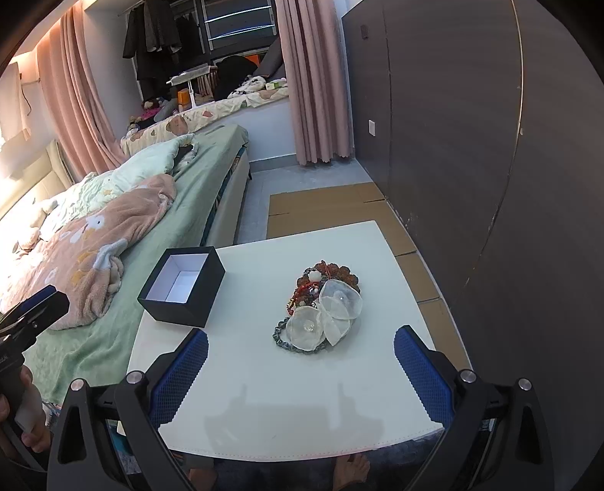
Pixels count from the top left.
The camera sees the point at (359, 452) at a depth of 16.6 cm.
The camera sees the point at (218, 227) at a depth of 86.5 cm.
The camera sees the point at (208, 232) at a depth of 80.7 cm.
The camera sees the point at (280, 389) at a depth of 23.9 cm.
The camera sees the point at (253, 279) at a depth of 38.1 cm.
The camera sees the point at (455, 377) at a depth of 6.1 cm.
